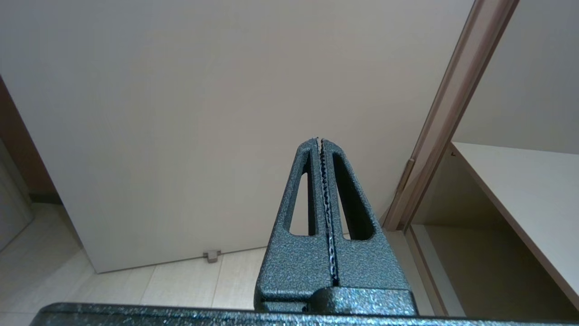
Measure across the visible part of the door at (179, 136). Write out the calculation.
True size ~ 85.6 cm
Edge pixels: (31, 136), (418, 136)
Size in pixels = 418 - 31 = 387 px
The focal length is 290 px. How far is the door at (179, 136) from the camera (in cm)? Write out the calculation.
Depth = focal length * true size / size in pixels = 290 * 85.6 / 387 = 64.1 cm
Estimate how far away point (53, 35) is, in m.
0.452
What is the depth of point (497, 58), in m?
0.619
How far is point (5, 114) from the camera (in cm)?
83.9
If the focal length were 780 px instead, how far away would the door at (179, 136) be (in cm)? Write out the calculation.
Depth = focal length * true size / size in pixels = 780 * 85.6 / 387 = 172.5 cm
